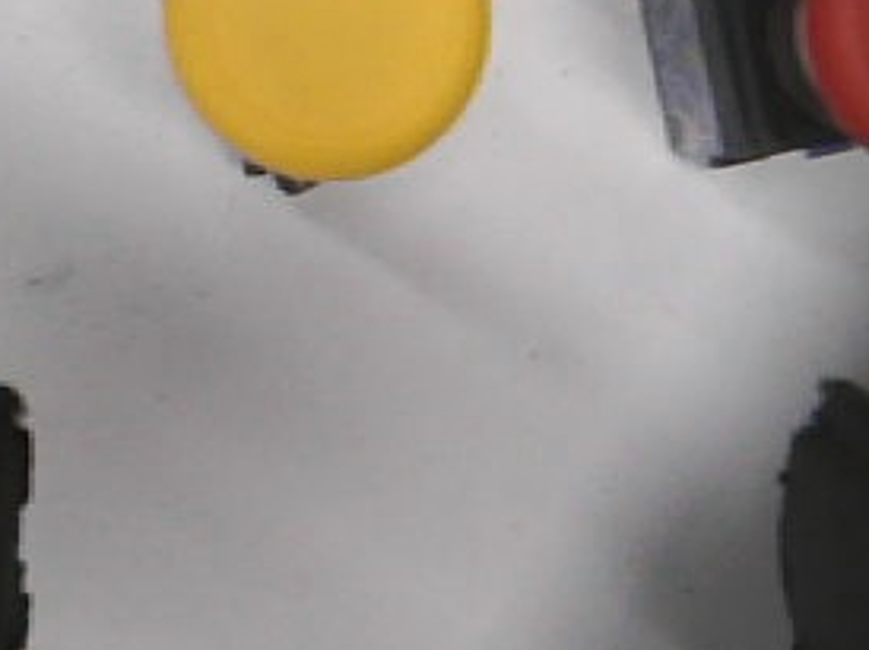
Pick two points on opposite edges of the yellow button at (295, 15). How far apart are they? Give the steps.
Physical size: about 3.8 cm
Edge pixels: (166, 15), (486, 15)
Size in the image = 486 - 166 = 320 px
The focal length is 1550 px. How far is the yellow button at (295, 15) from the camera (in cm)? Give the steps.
Distance from the camera = focal length * physical size / size in the image = 1550 * 3.8 / 320 = 18.4 cm
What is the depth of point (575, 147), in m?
0.266
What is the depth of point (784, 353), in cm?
27.3
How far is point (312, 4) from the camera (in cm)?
18.0
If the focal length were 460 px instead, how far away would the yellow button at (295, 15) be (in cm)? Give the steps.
Distance from the camera = focal length * physical size / size in the image = 460 * 3.8 / 320 = 5.5 cm
